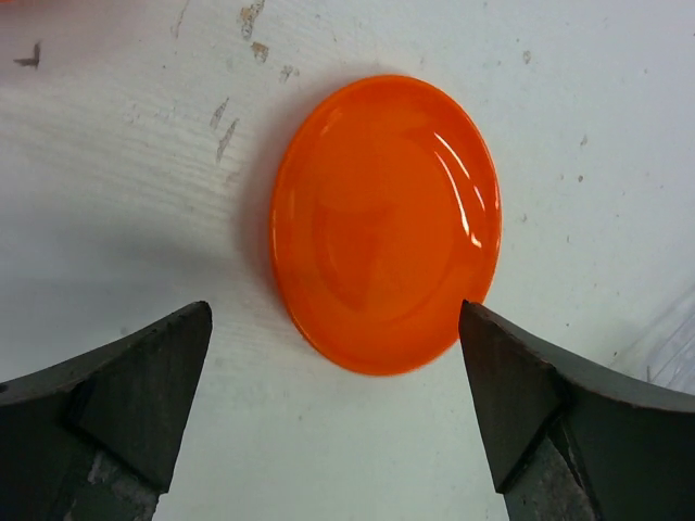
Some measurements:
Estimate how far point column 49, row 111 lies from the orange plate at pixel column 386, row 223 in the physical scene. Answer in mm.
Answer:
roughly 152mm
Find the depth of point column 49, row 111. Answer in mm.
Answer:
roughly 148mm
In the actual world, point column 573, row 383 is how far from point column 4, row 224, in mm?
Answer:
roughly 181mm
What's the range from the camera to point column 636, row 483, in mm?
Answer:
roughly 61mm
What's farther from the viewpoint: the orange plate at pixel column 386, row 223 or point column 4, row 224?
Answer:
the orange plate at pixel column 386, row 223
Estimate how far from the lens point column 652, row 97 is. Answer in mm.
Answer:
roughly 361mm
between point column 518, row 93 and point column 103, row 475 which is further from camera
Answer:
point column 518, row 93
